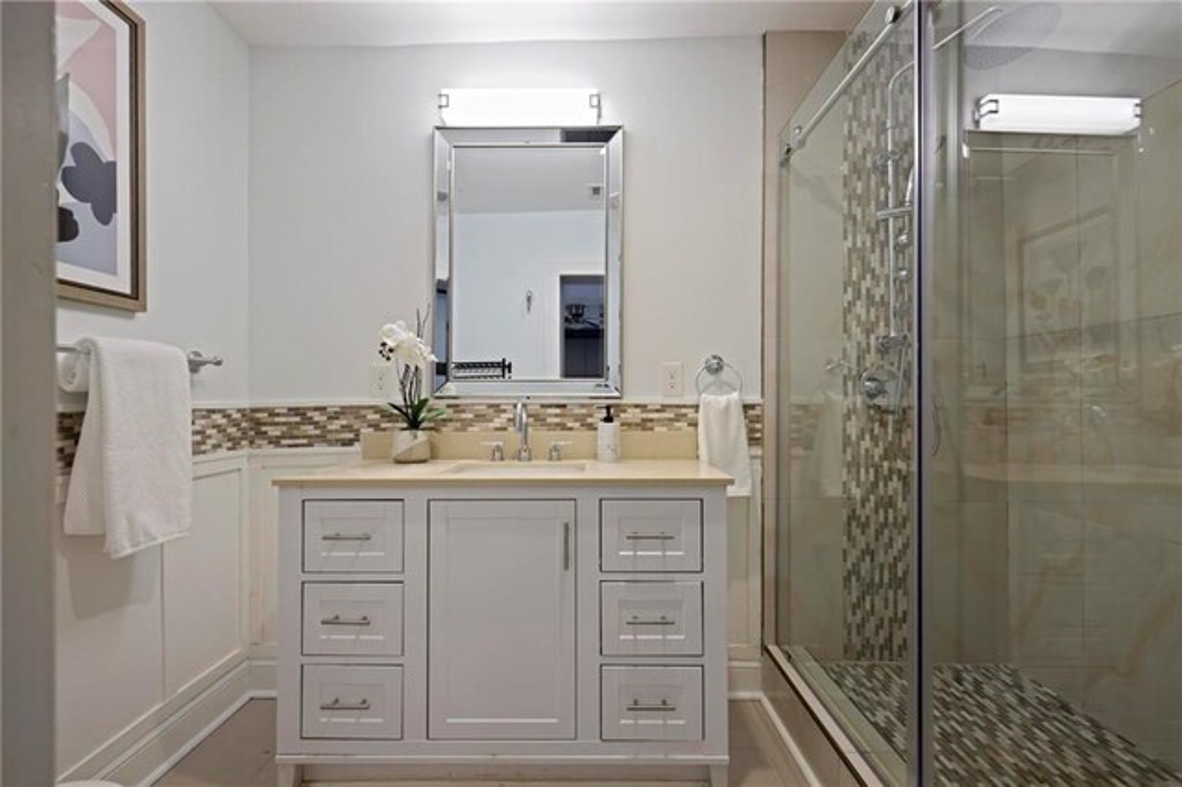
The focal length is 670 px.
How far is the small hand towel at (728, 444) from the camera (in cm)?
218.9
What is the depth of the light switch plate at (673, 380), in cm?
225.8
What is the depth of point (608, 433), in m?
2.168
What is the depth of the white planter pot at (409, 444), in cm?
211.5
